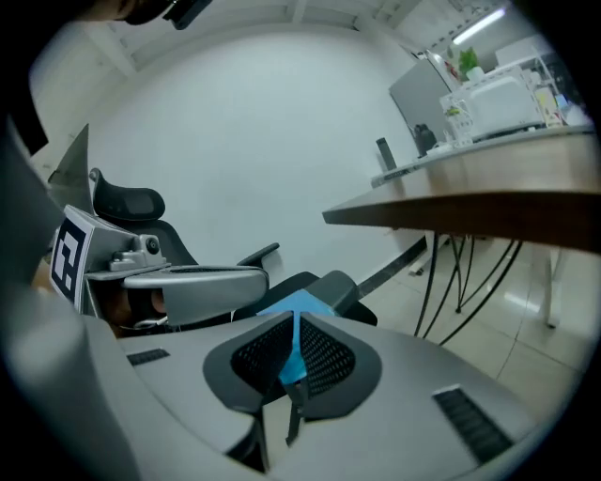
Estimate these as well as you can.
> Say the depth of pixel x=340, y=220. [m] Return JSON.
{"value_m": 0.222}
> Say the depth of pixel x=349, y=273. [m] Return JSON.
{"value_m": 0.892}
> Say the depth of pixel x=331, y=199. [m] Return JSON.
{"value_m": 0.814}
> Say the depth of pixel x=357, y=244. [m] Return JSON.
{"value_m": 0.877}
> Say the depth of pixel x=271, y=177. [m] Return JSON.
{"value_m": 0.738}
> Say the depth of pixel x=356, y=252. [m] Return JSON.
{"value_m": 0.882}
